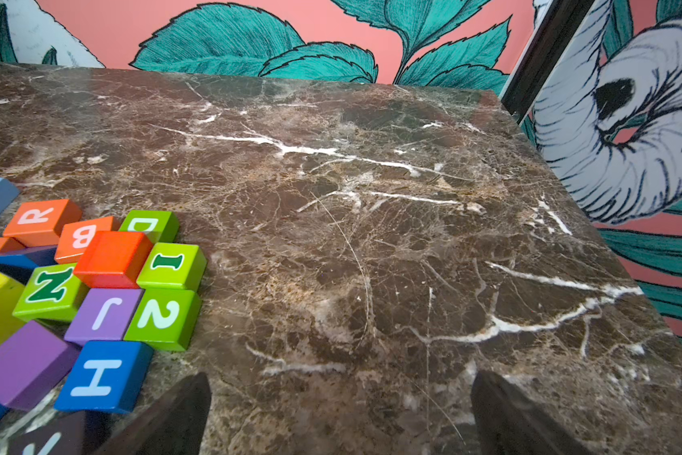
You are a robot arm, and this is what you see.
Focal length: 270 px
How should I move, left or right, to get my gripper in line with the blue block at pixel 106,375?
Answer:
Left.
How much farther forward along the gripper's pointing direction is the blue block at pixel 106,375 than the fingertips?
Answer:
1.2in along the approach axis.
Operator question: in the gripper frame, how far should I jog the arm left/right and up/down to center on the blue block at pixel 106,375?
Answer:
You'd move 4.6in to the left and 1.3in down.
